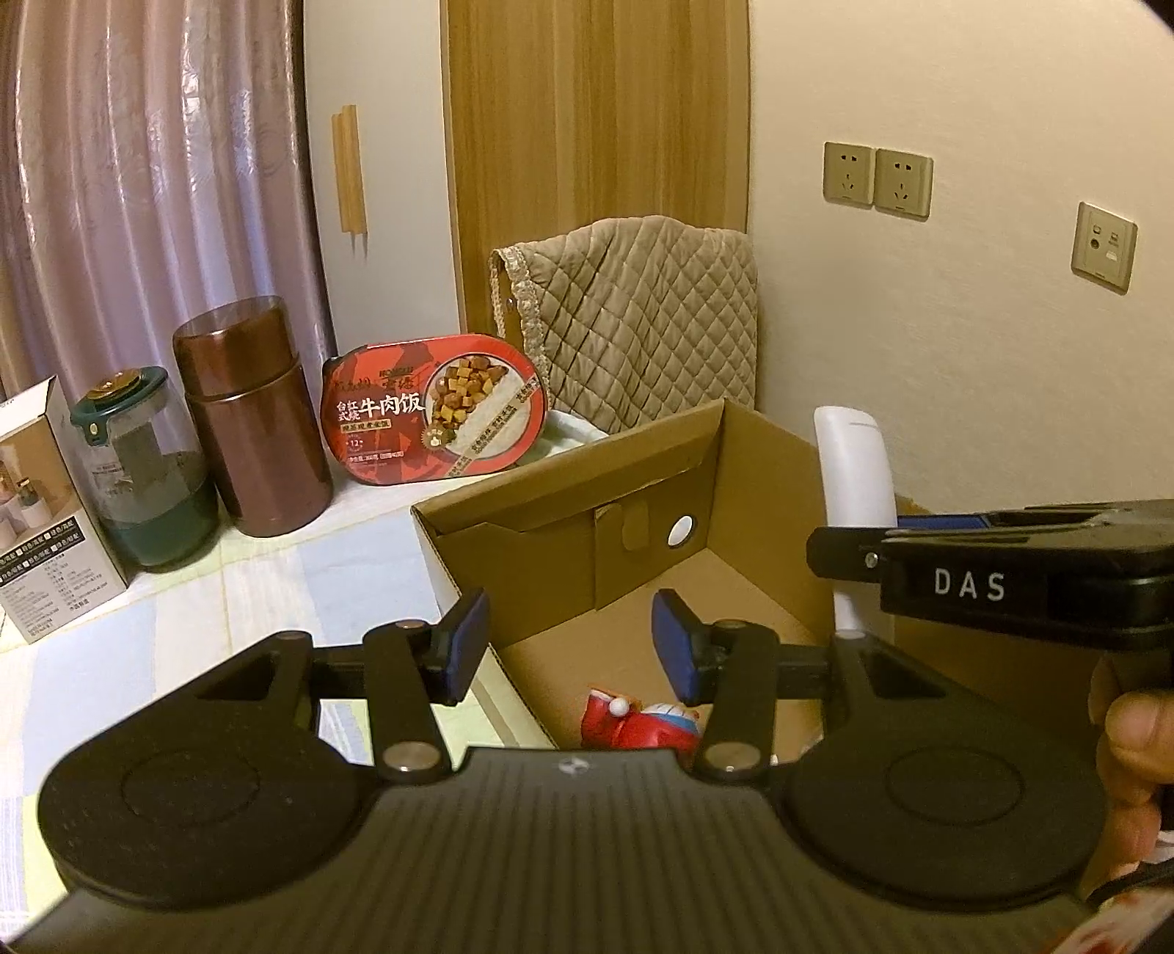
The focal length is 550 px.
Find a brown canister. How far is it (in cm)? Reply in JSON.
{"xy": [246, 392], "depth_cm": 38.1}
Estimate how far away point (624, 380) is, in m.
0.658
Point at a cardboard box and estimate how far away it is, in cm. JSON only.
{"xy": [564, 541], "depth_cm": 32.1}
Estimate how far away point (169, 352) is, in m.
0.994
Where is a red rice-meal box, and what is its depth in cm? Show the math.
Pixel: (454, 405)
Edge pixels: (425, 340), (441, 478)
Size in the image = √((441 - 425)² + (478 - 340)²) = 139 px
Actual size ≈ 12.8 cm
Depth = focal length × actual size / size in the image = 550 × 12.8 / 139 = 50.6 cm
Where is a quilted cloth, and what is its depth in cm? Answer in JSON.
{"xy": [637, 316], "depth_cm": 65.2}
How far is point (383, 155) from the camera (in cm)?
63.8
